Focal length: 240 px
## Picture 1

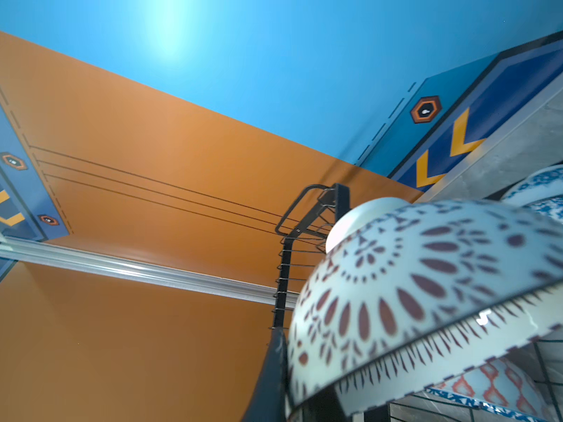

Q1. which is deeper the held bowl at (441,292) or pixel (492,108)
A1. Pixel (492,108) lies farther out.

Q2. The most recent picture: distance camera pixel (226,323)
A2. Around 82 centimetres.

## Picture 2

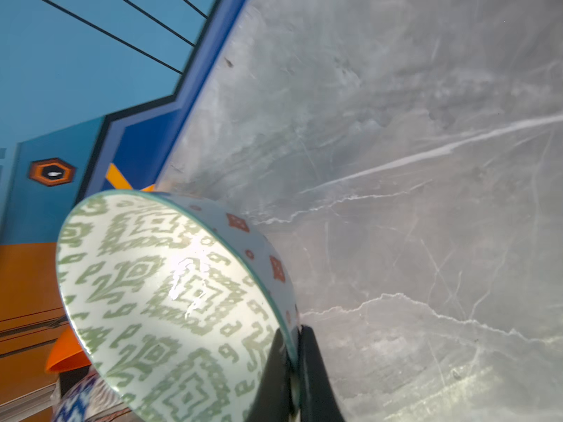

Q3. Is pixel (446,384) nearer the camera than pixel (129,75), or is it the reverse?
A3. I'd say pixel (446,384).

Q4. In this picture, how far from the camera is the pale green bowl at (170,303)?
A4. Around 14 centimetres.

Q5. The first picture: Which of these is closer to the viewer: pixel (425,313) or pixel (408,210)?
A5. That's pixel (425,313).

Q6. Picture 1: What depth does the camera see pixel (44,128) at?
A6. Approximately 44 centimetres.

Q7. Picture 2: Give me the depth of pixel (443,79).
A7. Roughly 16 centimetres.

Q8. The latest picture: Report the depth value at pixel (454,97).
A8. 15 centimetres or so.

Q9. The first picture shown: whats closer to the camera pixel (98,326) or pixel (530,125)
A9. The nearer one is pixel (530,125).

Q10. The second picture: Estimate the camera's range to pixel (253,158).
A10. The camera is 26 centimetres from pixel (253,158).

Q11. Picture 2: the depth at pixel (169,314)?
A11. The depth is 14 centimetres.

